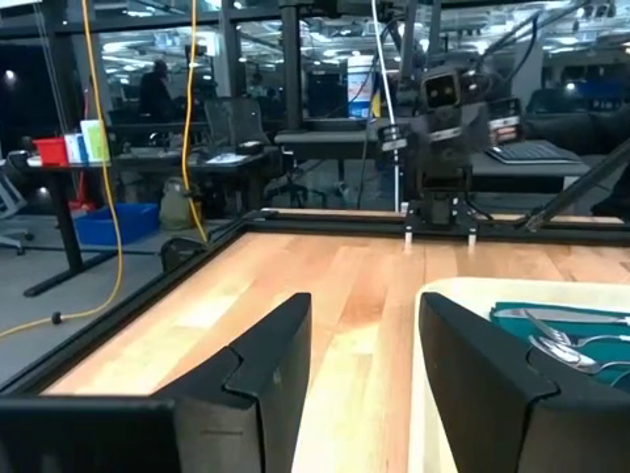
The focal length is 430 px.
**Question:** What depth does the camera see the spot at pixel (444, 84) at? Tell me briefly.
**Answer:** About 1.8 feet from the camera.

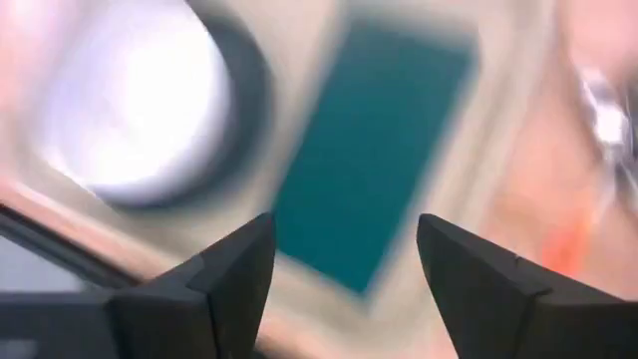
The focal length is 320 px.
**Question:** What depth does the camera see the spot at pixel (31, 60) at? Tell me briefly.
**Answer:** About 1.1 feet from the camera.

